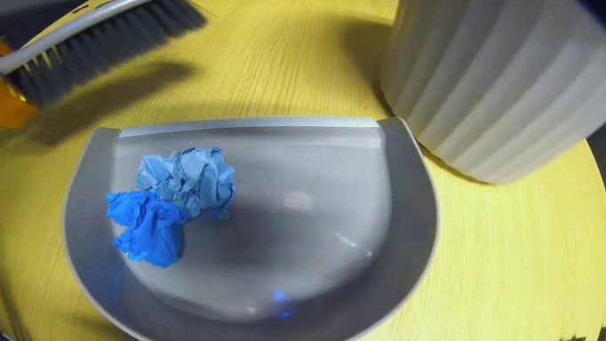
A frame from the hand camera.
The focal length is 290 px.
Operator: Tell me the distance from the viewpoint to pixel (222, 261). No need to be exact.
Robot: 14 centimetres.
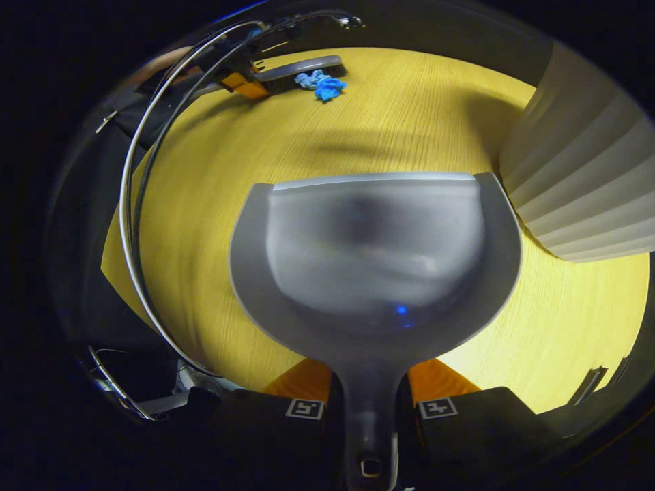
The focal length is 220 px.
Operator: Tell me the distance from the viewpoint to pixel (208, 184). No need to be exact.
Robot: 24 centimetres.
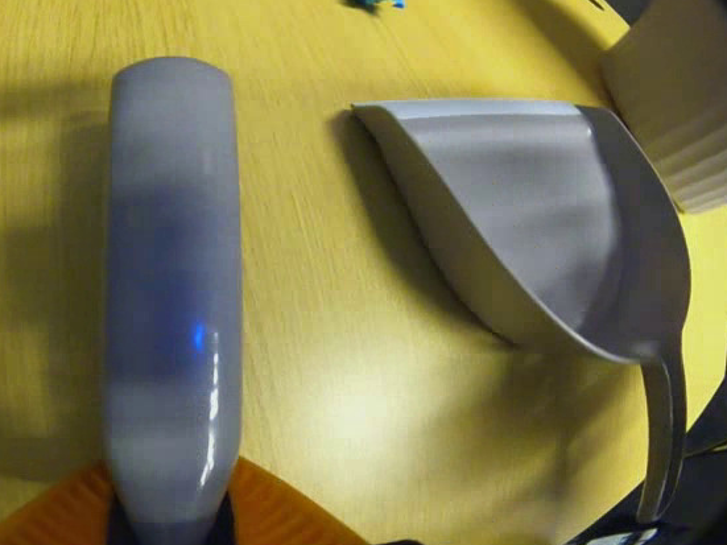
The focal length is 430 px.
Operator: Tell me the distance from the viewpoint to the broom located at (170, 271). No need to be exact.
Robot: 10 centimetres.
